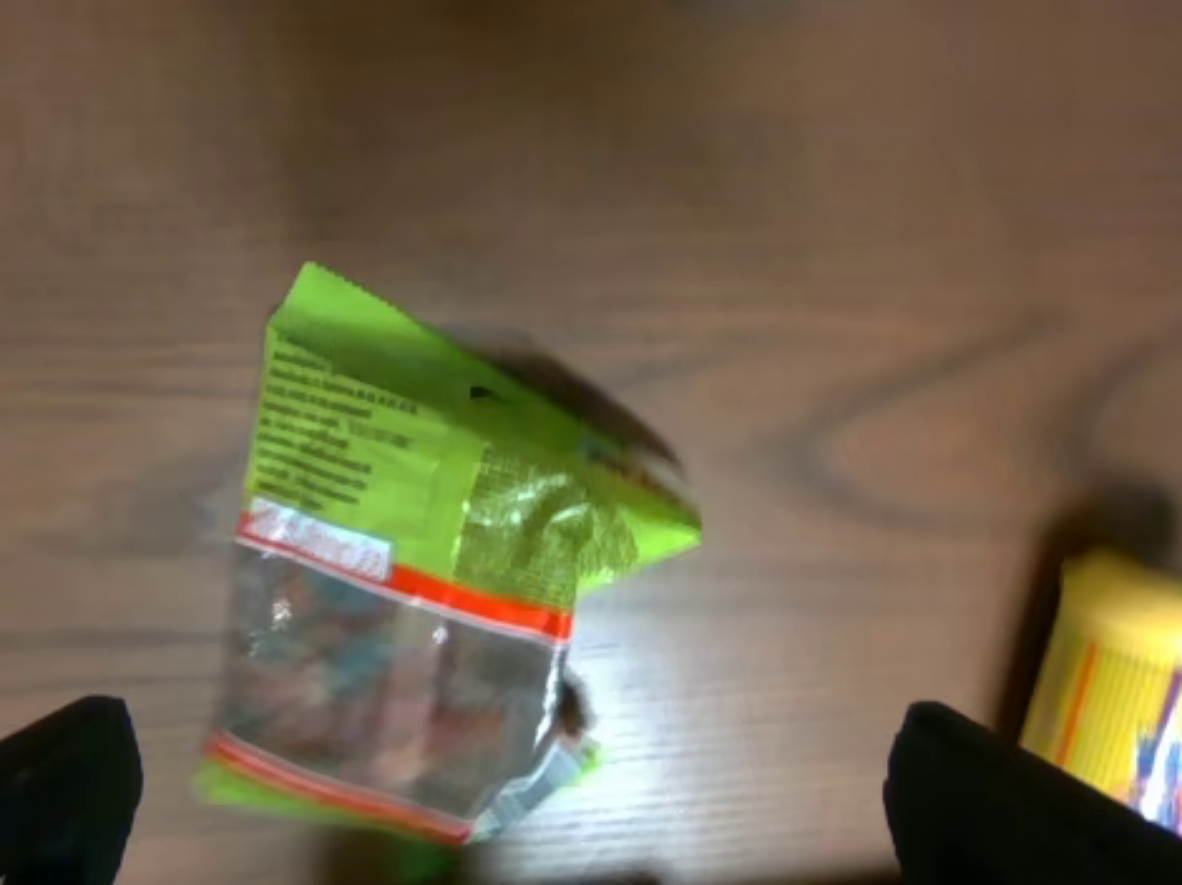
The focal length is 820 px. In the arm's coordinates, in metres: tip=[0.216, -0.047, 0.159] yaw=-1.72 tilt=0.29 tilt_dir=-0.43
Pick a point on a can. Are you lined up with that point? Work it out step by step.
Can: pixel (1168, 644)
Going straight down, the gripper lands at: (462, 495)
Offset right in the image: about 0.207 m
Offset up in the image: about -0.044 m
Image right, in the arm's axes = (cos(yaw), sin(yaw)) = (cos(-1.72), sin(-1.72)) = (-0.149, -0.989)
Image up, in the arm's axes = (-sin(yaw), cos(yaw)) = (0.989, -0.149)
Move = offset right * image right + offset up * image up = 0.207 * (-0.149, -0.989) + (-0.044) * (0.989, -0.149) = (-0.074, -0.198) m
New position = tip + move = (0.216, -0.047) + (-0.074, -0.198) = (0.142, -0.245) m
Length of the move = sqrt((-0.074)^2 + (-0.198)^2) = 0.211 m
Lined up (within 0.02 m)? 0.211 >= 0.02, so no
